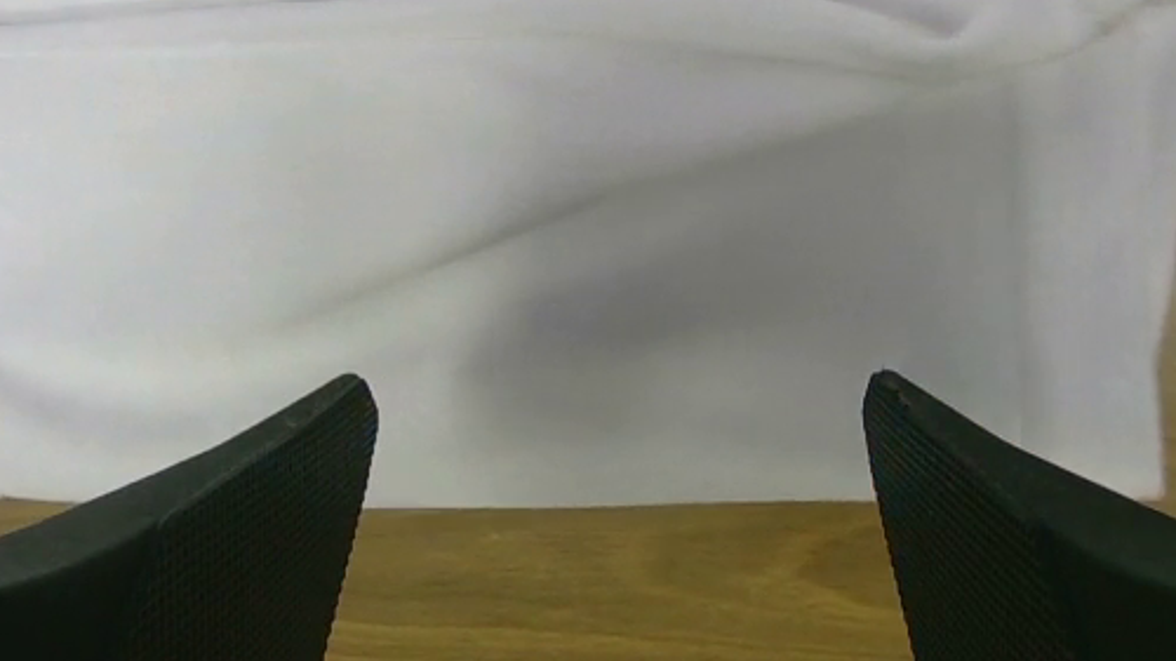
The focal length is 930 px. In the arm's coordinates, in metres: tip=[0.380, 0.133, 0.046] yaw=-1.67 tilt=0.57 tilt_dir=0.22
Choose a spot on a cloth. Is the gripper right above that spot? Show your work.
Cloth: pixel (605, 76)
Where the gripper would land: (652, 318)
Gap right in the image ≈ -0.008 m
Gap up in the image ≈ 0.045 m
Image right, in the arm's axes = (cos(yaw), sin(yaw)) = (cos(-1.67), sin(-1.67)) = (-0.099, -0.995)
Image up, in the arm's axes = (-sin(yaw), cos(yaw)) = (0.995, -0.099)
Move = gap right × image right + gap up × image up = -0.008 × (-0.099, -0.995) + 0.045 × (0.995, -0.099) = (0.046, 0.004) m
New position = tip + move = (0.380, 0.133) + (0.046, 0.004) = (0.426, 0.137) m
Length of the move = √(0.046² + 0.004²) = 0.046 m
Lined up (within 0.02 m)? 0.046 ≥ 0.02, so no
